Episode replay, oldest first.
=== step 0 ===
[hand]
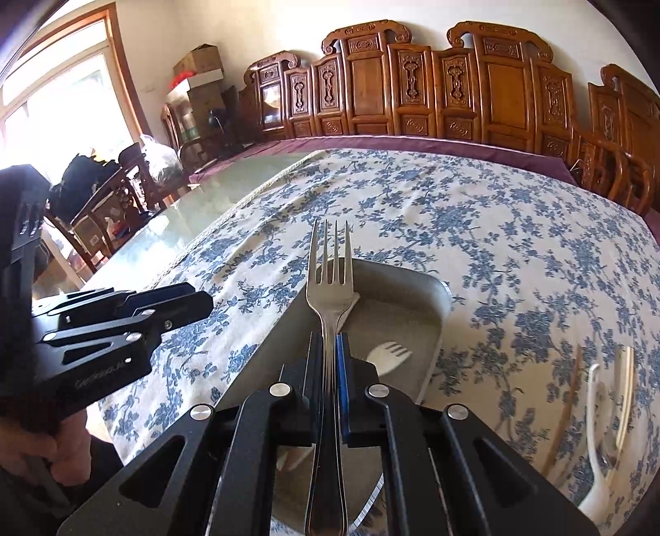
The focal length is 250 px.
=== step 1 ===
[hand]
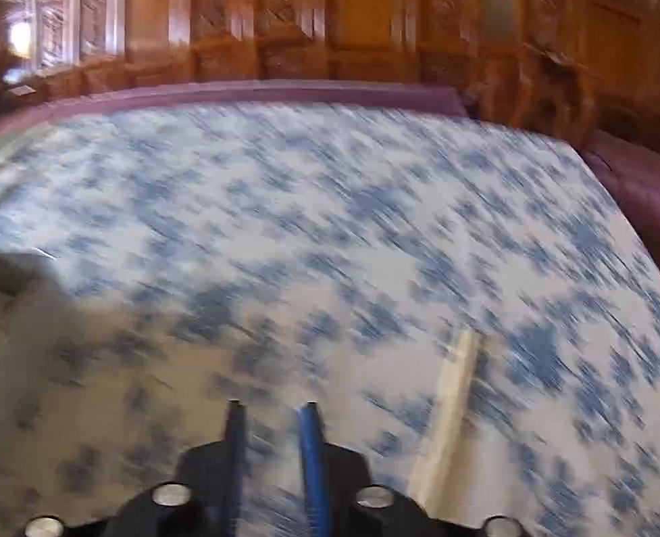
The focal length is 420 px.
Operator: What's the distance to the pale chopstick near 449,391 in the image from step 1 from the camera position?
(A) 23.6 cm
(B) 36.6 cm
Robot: A
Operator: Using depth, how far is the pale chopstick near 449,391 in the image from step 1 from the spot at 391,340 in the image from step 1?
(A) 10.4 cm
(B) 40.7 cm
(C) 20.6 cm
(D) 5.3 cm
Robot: D
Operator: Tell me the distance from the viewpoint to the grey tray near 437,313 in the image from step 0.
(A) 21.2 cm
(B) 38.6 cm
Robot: A
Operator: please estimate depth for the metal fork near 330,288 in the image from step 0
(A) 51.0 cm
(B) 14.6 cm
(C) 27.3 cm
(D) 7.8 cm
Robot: B
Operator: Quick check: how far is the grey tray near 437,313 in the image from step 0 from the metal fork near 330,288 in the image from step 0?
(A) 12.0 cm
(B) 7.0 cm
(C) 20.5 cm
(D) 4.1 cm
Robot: A
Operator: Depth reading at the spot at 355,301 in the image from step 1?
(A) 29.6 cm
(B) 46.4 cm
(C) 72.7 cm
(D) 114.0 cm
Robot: A
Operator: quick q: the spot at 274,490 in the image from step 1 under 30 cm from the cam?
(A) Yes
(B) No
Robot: A
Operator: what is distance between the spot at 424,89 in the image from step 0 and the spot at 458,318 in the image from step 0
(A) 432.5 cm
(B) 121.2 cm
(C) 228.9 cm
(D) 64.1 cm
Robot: B
